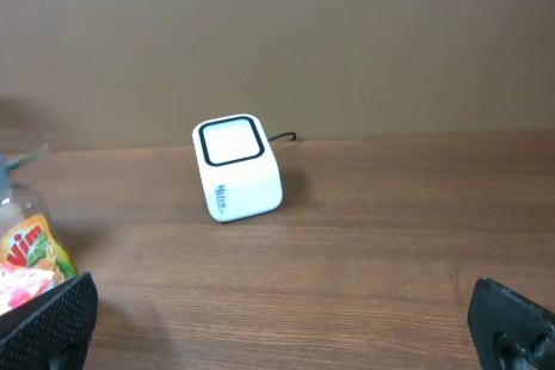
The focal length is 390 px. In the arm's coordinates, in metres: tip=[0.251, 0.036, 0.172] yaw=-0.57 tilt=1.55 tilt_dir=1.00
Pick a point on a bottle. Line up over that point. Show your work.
Bottle: at (4, 219)
Spot straight below the gripper: below the image
Gap right in the image ≈ -0.217 m
Gap up in the image ≈ 0.164 m
Image right, in the arm's axes = (cos(yaw), sin(yaw)) = (cos(-0.57), sin(-0.57)) = (0.842, -0.540)
Image up, in the arm's axes = (-sin(yaw), cos(yaw)) = (0.540, 0.842)
Move = gap right × image right + gap up × image up = -0.217 × (0.842, -0.540) + 0.164 × (0.540, 0.842) = (-0.094, 0.255) m
Target = tip + move = (0.251, 0.036) + (-0.094, 0.255) = (0.157, 0.291) m
Distance to move = √((-0.094)² + 0.255²) = 0.272 m
Lined up before moving (within 0.02 m)? 0.272 ≥ 0.02, so no
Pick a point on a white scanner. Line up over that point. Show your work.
White scanner: at (234, 153)
Spot straight below the gripper: below the image
Gap right in the image ≈ -0.073 m
Gap up in the image ≈ 0.347 m
Image right, in the arm's axes = (cos(yaw), sin(yaw)) = (cos(-0.57), sin(-0.57)) = (0.842, -0.540)
Image up, in the arm's axes = (-sin(yaw), cos(yaw)) = (0.540, 0.842)
Move = gap right × image right + gap up × image up = -0.073 × (0.842, -0.540) + 0.347 × (0.540, 0.842) = (0.126, 0.332) m
Target = tip + move = (0.251, 0.036) + (0.126, 0.332) = (0.377, 0.368) m
Distance to move = √(0.126² + 0.332²) = 0.355 m
Lined up before moving (within 0.02 m)? 0.355 ≥ 0.02, so no
